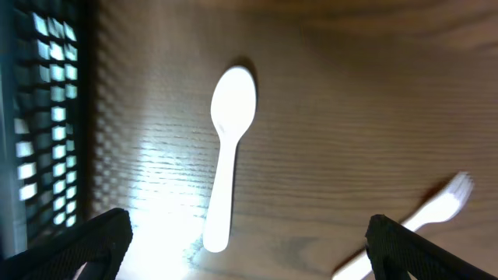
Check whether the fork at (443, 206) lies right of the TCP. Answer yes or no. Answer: Yes.
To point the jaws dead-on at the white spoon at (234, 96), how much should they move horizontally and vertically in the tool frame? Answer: Left: 1.0 cm, then up: 2.1 cm.
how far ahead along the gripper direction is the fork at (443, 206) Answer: About 11.2 cm.
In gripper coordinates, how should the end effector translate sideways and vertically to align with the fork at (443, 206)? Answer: Right: 18.0 cm, then down: 8.0 cm.
